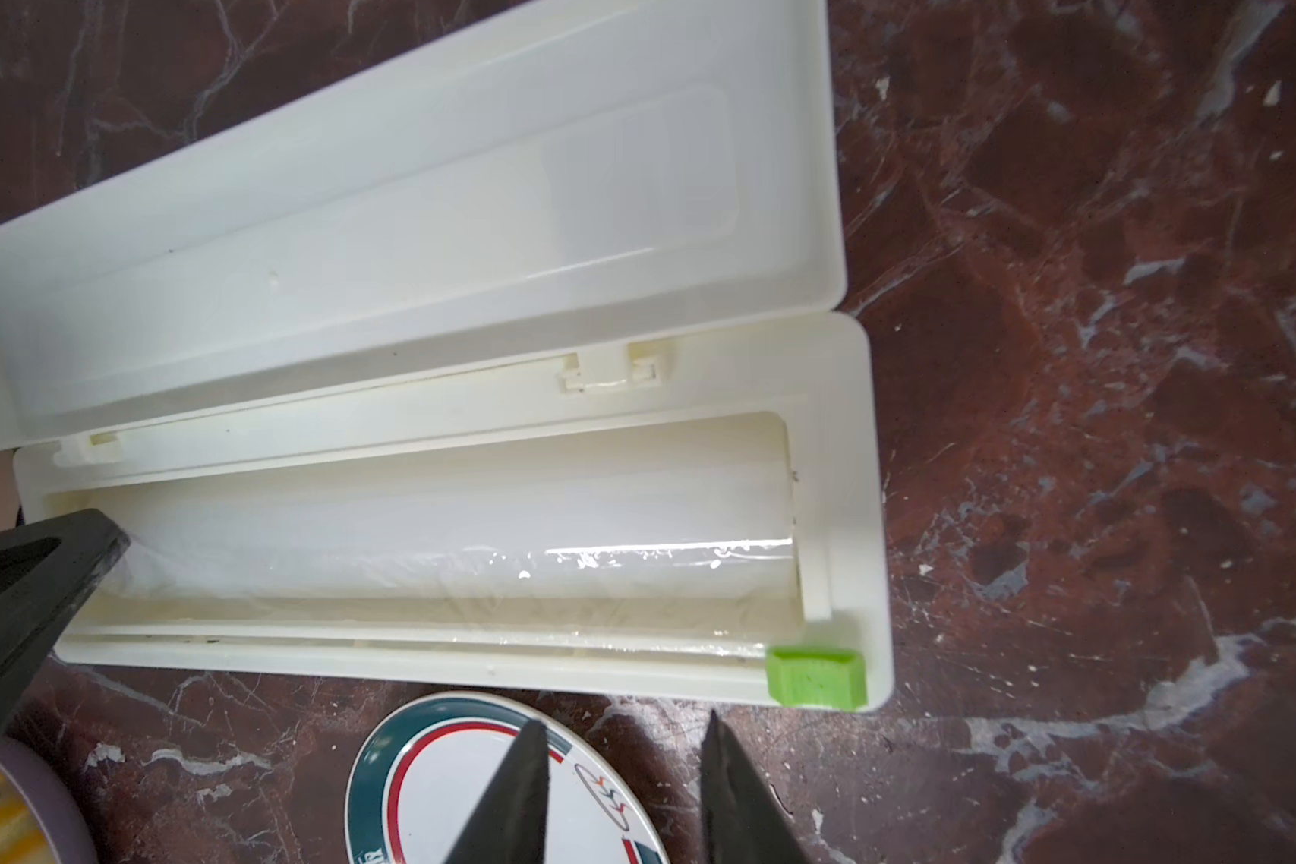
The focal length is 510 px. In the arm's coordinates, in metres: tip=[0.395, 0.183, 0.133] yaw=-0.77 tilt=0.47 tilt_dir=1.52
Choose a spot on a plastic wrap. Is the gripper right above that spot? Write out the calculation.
Plastic wrap: at (499, 543)
Where the gripper would land: (681, 625)
Offset right in the image ≈ -0.057 m
Offset up in the image ≈ 0.016 m
Image right, in the arm's axes = (cos(yaw), sin(yaw)) = (cos(-0.77), sin(-0.77)) = (0.718, -0.696)
Image up, in the arm's axes = (-sin(yaw), cos(yaw)) = (0.696, 0.718)
Move = offset right × image right + offset up × image up = -0.057 × (0.718, -0.696) + 0.016 × (0.696, 0.718) = (-0.030, 0.051) m
Goal = tip + move = (0.395, 0.183) + (-0.030, 0.051) = (0.365, 0.234) m
Distance to move = √((-0.030)² + 0.051²) = 0.059 m
Lined up (within 0.02 m)? 0.059 ≥ 0.02, so no
